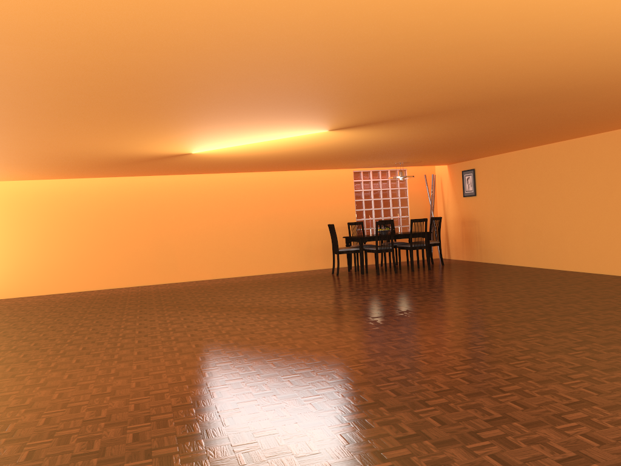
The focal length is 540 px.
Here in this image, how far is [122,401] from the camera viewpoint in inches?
113

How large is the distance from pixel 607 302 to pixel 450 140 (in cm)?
247

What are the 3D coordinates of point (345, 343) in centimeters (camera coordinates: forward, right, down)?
(386, 25, 79)

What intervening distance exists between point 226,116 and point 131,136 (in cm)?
111

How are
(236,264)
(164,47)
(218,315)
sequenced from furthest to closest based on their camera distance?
1. (236,264)
2. (218,315)
3. (164,47)

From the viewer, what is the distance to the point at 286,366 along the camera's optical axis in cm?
337

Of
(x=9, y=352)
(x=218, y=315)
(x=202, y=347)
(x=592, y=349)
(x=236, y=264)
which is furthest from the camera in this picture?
(x=236, y=264)

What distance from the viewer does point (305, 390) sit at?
2868 millimetres

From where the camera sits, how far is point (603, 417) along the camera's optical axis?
2.27 meters

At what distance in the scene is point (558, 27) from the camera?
2.47 meters

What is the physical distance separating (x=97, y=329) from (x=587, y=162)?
19.6 ft

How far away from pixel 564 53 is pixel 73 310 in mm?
5760

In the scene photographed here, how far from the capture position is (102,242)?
27.7ft

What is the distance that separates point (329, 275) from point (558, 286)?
139 inches

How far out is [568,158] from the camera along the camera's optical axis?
7.00 m

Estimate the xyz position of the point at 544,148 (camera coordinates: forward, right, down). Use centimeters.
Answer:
(741, 322, -116)

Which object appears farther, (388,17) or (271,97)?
(271,97)

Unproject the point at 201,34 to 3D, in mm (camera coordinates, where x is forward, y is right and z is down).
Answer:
(2267, -459, -835)

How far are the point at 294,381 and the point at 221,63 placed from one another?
176 cm

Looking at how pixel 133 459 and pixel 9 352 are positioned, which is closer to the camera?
pixel 133 459

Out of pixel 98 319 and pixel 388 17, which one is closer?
pixel 388 17

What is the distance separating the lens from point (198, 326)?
16.0ft

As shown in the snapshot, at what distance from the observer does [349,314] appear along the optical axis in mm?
5016
